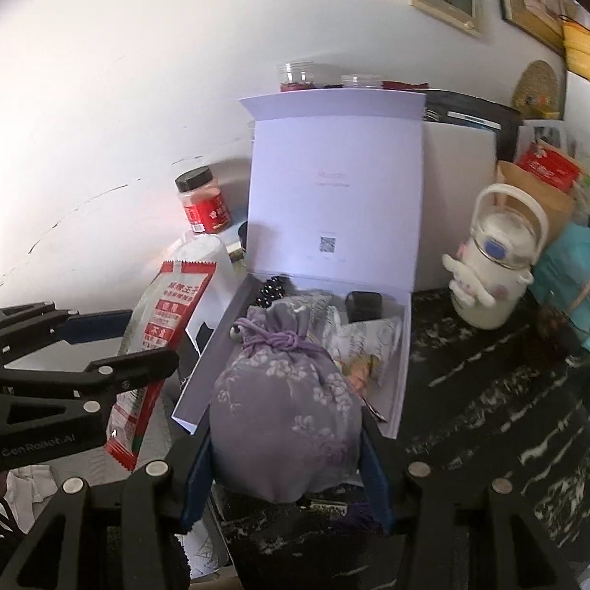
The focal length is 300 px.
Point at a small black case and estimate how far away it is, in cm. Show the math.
Location: (363, 305)
Edge pixels: (345, 307), (382, 305)
Apparent size = √((382 − 345)² + (307 − 305)²) = 37 px
True size ≈ 4.7 cm
Depth = focal length × true size ÷ apparent size = 300 × 4.7 ÷ 37 = 38.1 cm
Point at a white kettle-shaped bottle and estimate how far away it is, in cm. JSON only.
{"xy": [496, 270], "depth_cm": 27.2}
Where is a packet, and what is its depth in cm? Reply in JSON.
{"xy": [168, 327], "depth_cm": 16.7}
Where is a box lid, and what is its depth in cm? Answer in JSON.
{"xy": [335, 192], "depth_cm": 33.6}
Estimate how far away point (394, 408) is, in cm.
28.0
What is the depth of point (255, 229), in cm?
38.6
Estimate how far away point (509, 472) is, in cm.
23.9
